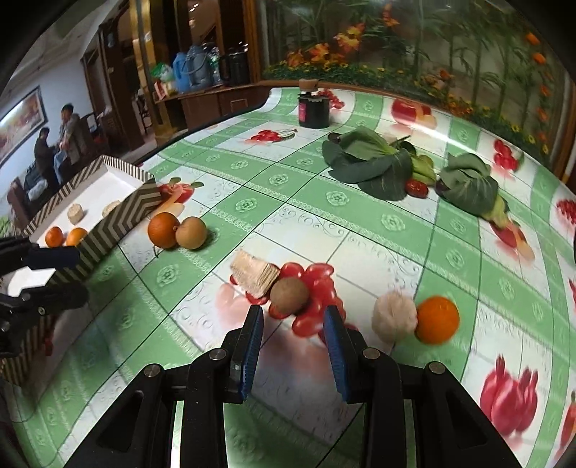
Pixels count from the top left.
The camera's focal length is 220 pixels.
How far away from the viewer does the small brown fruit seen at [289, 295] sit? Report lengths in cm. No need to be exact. 13 cm.
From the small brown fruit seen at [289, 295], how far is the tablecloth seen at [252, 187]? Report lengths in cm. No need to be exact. ~15 cm
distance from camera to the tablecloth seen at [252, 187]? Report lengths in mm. 228 mm, roughly.
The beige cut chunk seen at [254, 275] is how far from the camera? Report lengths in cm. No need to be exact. Depth: 13 cm.
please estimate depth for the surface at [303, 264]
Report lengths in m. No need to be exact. It's 0.16 m away.
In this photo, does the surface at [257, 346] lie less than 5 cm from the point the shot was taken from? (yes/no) no
